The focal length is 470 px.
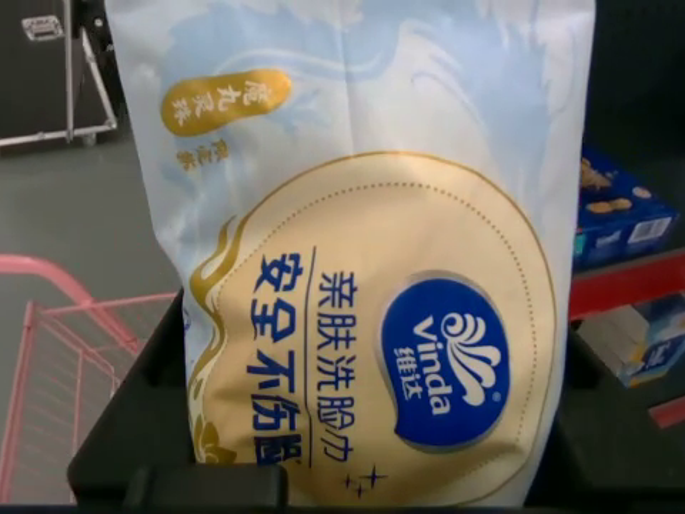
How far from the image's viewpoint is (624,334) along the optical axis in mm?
727

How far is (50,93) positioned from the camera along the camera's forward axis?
6.765 ft

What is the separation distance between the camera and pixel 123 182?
211.5cm

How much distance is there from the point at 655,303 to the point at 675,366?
226mm

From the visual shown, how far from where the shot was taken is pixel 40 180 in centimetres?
210.7

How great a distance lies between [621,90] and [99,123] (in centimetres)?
224.2

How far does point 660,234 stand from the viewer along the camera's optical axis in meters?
0.442

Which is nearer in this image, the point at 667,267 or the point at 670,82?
the point at 667,267

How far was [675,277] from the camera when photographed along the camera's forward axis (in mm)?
469

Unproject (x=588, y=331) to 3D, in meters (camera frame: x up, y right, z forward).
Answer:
(-0.122, 0.397, 0.783)

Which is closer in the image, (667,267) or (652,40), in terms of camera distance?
(667,267)

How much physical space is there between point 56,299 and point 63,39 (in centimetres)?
114.8

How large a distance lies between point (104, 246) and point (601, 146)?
1.754 m

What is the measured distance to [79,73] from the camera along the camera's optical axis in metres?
2.047

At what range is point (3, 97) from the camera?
200.2 cm

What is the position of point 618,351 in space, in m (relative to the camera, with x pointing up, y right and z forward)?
(-0.147, 0.423, 0.744)

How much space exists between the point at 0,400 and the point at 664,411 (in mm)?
1649

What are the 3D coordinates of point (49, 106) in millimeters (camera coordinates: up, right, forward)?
(694, -1355, 2091)

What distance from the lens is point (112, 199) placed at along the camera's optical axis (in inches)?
79.57

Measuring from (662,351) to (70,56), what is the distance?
2.269m

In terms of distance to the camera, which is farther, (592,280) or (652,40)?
(652,40)
